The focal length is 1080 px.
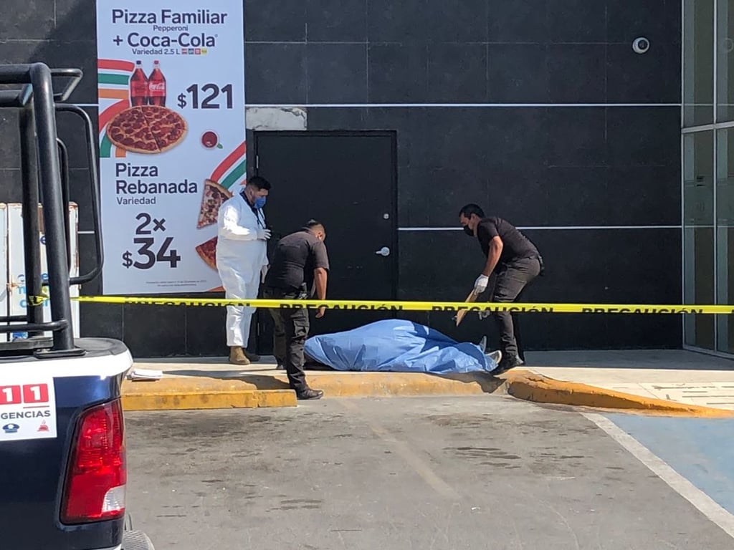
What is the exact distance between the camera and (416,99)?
12.8 m

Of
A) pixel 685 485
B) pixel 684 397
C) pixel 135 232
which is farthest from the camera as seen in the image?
pixel 135 232

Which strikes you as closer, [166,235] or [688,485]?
[688,485]

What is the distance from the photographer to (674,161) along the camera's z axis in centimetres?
1319

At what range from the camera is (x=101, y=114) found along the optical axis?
12.5 metres

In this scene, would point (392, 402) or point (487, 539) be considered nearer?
point (487, 539)

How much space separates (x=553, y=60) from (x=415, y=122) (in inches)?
72.5

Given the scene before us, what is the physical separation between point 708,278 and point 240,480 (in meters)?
7.54

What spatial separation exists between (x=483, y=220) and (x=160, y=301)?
338 centimetres

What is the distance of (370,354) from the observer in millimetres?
11320

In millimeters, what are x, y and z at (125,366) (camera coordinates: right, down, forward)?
(-801, 304, 3586)

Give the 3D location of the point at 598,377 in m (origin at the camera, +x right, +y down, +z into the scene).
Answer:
(2.39, 1.05, 11.12)

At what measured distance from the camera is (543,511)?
6.57 metres

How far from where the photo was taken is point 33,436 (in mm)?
3295

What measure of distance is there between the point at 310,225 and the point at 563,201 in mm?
3766

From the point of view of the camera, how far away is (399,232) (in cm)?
1284

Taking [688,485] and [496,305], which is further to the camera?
[496,305]

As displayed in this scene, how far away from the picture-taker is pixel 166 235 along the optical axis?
12.6 metres

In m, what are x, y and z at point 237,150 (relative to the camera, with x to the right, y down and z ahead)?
(-1.52, -1.46, 12.65)

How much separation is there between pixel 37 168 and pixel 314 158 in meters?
8.61

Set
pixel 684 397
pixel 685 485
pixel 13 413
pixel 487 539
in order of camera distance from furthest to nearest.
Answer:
pixel 684 397 → pixel 685 485 → pixel 487 539 → pixel 13 413

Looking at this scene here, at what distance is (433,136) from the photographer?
506 inches

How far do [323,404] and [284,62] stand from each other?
4477 mm
